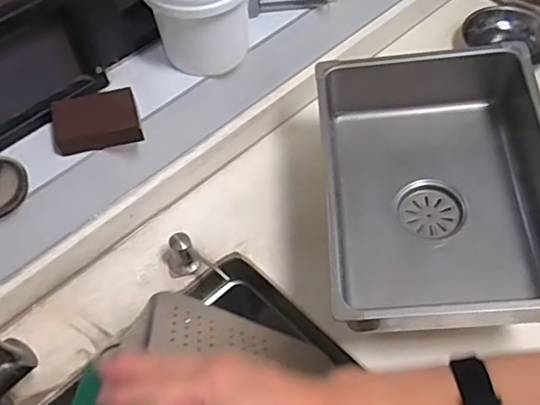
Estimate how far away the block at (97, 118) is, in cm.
62.4
